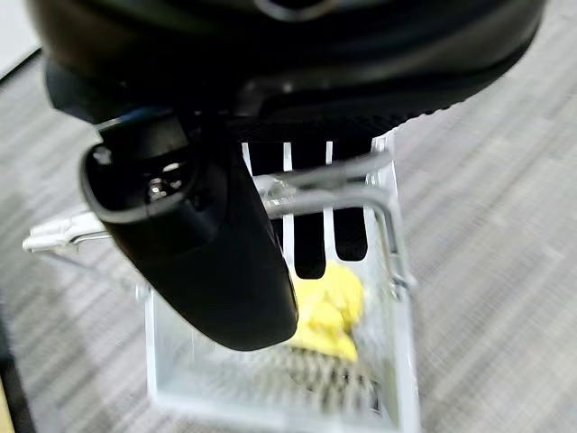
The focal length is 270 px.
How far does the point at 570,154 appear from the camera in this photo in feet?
1.96

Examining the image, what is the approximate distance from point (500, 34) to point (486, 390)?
62.1 cm

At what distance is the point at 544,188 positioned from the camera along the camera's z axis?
0.58m

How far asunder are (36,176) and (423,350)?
1.54 metres

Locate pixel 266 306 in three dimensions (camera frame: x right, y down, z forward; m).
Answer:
(-0.005, 0.021, 0.071)

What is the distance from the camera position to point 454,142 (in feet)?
2.25

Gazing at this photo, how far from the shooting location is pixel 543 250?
0.54 meters

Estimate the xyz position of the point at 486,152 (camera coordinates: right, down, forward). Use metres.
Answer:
(0.479, -0.176, 0.654)

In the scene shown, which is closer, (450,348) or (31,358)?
(450,348)

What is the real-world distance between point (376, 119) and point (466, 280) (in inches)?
24.17

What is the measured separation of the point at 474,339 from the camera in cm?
51.0

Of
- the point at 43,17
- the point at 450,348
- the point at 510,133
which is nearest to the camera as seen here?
the point at 43,17

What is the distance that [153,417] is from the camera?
617 mm

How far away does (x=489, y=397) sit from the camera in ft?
1.54

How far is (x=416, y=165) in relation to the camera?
2.259 ft

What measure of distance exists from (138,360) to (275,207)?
76.3cm

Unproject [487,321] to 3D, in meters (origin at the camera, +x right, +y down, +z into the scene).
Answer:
(0.380, 0.183, 0.516)

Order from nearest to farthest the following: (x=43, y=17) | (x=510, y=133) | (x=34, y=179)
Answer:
(x=43, y=17) → (x=510, y=133) → (x=34, y=179)

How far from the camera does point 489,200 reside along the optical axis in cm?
60.6

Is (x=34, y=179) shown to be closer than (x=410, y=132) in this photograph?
No

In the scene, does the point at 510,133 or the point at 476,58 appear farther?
the point at 510,133

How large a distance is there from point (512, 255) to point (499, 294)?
0.287 ft

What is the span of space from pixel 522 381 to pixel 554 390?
0.05 m
